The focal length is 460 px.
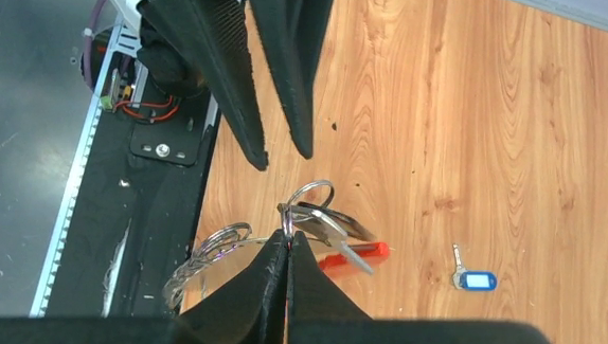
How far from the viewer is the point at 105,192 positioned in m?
0.46

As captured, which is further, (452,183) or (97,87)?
(452,183)

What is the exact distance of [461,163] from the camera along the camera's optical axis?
0.57 meters

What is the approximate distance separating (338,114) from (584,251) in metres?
0.37

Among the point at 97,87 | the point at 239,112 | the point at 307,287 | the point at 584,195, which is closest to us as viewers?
the point at 307,287

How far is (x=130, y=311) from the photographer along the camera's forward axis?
441mm

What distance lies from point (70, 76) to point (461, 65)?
475 mm

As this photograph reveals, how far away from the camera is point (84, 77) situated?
0.48 m

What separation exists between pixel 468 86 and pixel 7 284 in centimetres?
56.9

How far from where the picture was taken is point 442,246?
0.54 m

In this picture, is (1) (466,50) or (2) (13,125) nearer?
(2) (13,125)

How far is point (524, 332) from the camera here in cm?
3.3

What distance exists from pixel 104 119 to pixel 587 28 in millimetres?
686

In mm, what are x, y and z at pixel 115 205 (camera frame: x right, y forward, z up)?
(-189, 458, -34)

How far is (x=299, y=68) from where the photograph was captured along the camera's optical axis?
14.3 centimetres

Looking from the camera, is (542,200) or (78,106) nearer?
(78,106)

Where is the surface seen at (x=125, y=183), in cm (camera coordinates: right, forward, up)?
(-18.2, 46.4, -1.2)

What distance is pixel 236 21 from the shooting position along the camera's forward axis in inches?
6.38

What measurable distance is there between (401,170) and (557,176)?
0.23 metres

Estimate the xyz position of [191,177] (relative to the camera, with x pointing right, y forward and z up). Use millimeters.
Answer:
(-120, 485, -6)

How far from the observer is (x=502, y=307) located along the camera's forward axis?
1.761 feet

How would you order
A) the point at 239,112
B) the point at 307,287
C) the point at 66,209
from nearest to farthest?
1. the point at 307,287
2. the point at 239,112
3. the point at 66,209

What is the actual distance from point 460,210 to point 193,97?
34.1 centimetres
